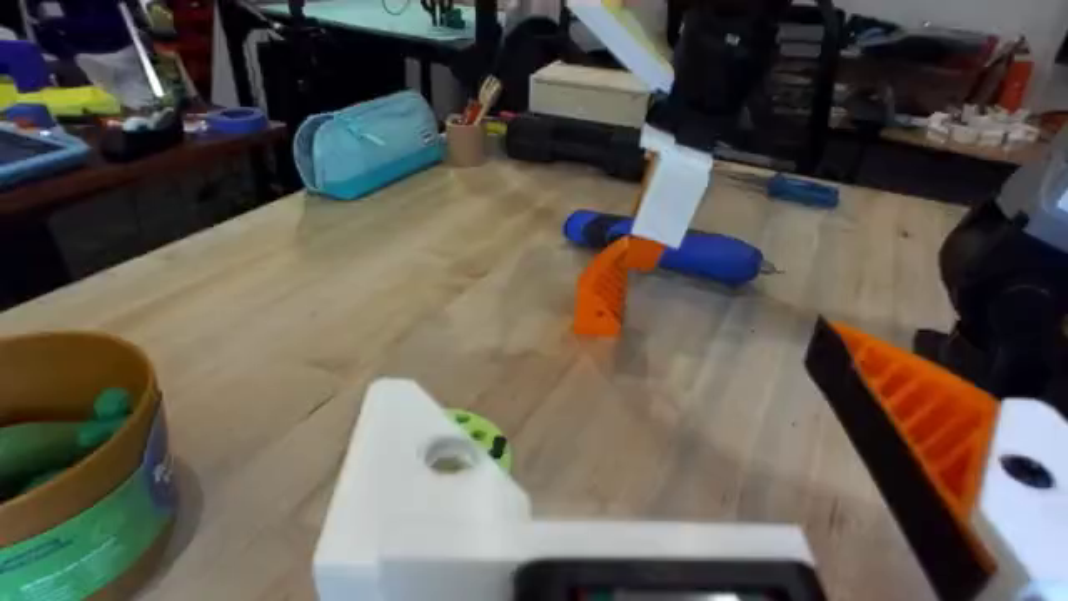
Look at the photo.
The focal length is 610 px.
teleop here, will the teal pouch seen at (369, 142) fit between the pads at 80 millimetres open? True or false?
false

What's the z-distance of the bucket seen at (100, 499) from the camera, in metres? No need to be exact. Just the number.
0.28

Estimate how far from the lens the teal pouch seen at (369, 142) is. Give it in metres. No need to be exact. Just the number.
0.77

